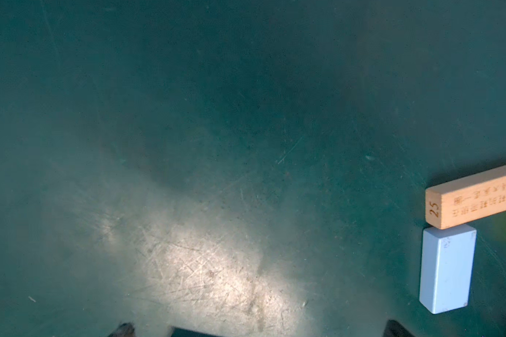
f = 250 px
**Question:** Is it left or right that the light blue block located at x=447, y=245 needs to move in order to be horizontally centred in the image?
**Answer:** left

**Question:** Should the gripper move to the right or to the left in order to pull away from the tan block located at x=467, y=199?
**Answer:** left

